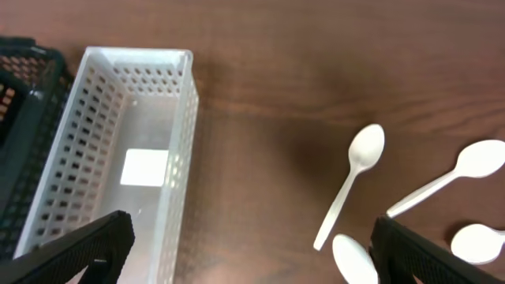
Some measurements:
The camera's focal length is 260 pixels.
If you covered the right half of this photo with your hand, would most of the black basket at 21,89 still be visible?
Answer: yes
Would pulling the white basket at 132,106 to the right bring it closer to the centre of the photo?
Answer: yes
